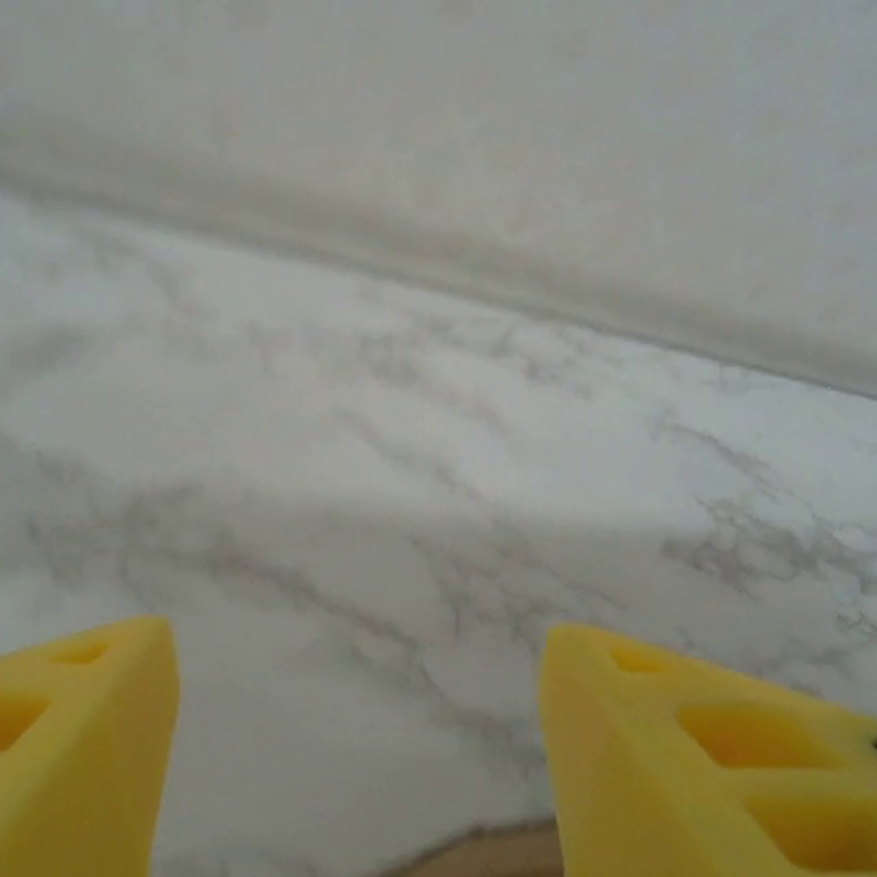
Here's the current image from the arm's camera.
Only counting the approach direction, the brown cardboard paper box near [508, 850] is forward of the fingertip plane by 100 millimetres.
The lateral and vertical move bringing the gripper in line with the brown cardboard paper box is 60 millimetres right and 216 millimetres down.
